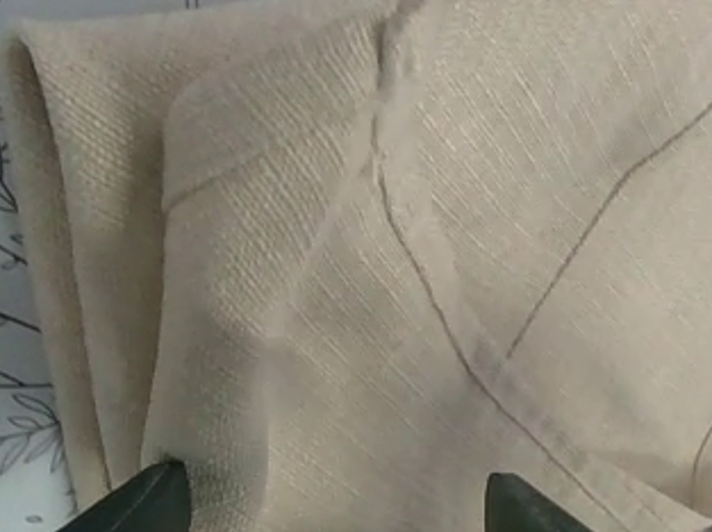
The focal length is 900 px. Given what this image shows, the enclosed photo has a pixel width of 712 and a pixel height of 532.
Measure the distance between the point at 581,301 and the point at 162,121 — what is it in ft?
0.47

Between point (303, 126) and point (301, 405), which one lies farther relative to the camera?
point (301, 405)

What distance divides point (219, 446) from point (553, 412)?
13.1cm

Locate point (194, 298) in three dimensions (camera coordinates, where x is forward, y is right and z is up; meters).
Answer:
(0.135, -0.024, -0.005)

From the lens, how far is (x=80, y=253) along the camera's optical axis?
0.433 feet

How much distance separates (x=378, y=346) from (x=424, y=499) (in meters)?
0.06

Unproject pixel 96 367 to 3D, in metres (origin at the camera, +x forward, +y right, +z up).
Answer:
(0.143, -0.042, -0.017)

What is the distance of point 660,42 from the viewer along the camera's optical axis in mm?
202

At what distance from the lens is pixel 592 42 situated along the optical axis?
0.610ft

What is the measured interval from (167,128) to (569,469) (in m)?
0.18

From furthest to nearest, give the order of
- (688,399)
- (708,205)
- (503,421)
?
(688,399) > (708,205) > (503,421)

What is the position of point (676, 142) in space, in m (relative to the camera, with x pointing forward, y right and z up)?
(0.236, 0.082, 0.031)

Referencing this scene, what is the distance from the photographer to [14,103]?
123 millimetres

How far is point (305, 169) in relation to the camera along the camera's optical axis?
0.13 meters

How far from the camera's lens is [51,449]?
0.15 m

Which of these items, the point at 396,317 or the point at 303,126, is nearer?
the point at 303,126

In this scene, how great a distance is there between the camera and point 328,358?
173mm

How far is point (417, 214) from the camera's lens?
0.17m

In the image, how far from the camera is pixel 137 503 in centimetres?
11.8

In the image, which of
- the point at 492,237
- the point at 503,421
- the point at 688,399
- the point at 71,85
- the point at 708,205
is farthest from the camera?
the point at 688,399

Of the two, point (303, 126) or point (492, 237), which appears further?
point (492, 237)

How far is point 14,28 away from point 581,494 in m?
0.22

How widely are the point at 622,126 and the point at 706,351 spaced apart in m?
0.13
